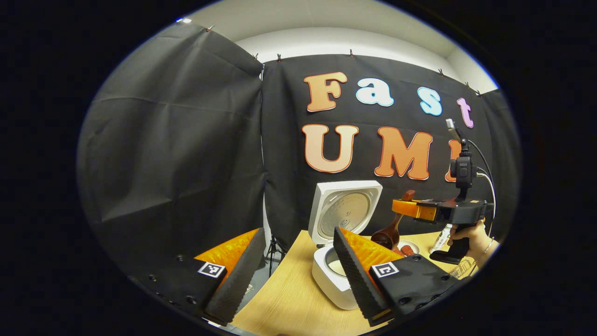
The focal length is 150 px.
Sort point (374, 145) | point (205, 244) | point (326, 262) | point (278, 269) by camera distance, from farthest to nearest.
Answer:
1. point (374, 145)
2. point (205, 244)
3. point (278, 269)
4. point (326, 262)

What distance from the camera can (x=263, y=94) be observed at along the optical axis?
3.025ft

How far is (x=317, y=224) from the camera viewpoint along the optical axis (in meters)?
0.36

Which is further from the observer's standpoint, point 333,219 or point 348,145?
point 348,145

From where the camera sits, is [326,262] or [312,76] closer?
[326,262]

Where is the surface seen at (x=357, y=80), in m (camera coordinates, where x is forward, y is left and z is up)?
(0.725, -0.361, 0.626)

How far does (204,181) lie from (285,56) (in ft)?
3.89

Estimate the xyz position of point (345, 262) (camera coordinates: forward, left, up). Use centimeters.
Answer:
(9.7, -3.8, -8.8)

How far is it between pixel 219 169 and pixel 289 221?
630mm

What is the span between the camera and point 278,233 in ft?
3.31

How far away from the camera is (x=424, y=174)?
63.3 centimetres

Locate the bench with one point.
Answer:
(289,298)

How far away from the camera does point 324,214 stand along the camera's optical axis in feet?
1.18

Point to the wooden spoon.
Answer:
[389,231]

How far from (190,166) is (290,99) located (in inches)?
30.06

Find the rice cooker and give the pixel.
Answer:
[327,279]

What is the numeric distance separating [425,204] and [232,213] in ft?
2.61

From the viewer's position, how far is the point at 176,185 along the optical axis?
0.41 m

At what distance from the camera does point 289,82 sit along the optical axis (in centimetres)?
86.8

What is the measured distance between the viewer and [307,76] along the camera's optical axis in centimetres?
82.8
